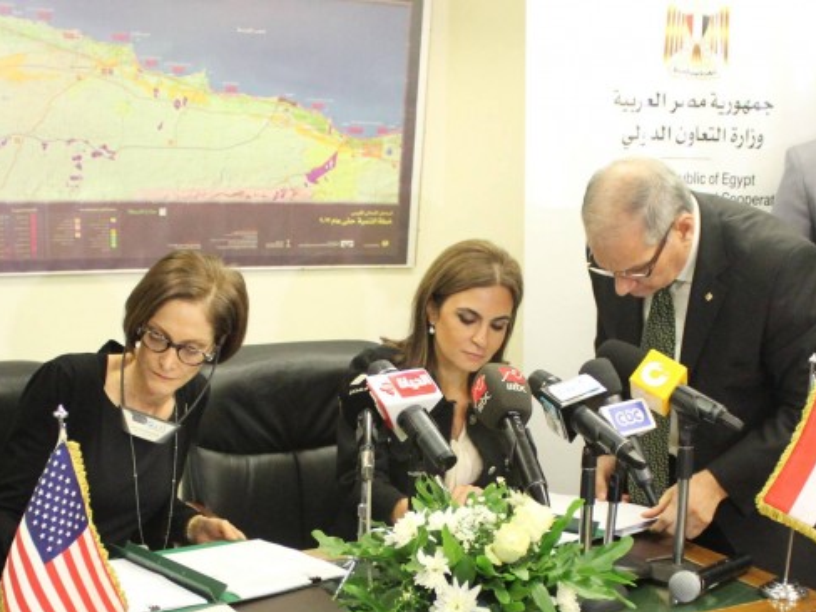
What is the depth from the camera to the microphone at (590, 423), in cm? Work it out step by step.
Edge pixels: (528, 376), (644, 468)
Real size parallel to the image plane: about 26.5 cm
Size in the image = sqrt((644 - 528)^2 + (468 - 376)^2) = 148 px
Focal length: about 1080 px
Distance from the camera = focal length * real size / size in the image = 1080 * 26.5 / 148 = 193.4 cm
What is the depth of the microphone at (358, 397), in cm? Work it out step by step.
Edge pixels: (354, 374), (354, 426)
Real size parallel to the image plane: about 10.6 cm
Size in the image = 426 - 374 = 52 px
Distance from the camera = focal length * real size / size in the image = 1080 * 10.6 / 52 = 220.2 cm
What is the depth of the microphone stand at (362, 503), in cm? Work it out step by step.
Edge pixels: (365, 409), (337, 599)
Real size parallel to the image plane: about 33.0 cm
Size in the image = sqrt((365 - 337)^2 + (599 - 409)^2) = 192 px
Distance from the camera = focal length * real size / size in the image = 1080 * 33.0 / 192 = 185.6 cm
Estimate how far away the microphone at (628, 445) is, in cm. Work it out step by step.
Edge pixels: (599, 356), (619, 498)
Real size parallel to the image plane: about 25.5 cm
Size in the image = sqrt((619 - 599)^2 + (498 - 356)^2) = 143 px
Distance from the camera = focal length * real size / size in the image = 1080 * 25.5 / 143 = 192.6 cm
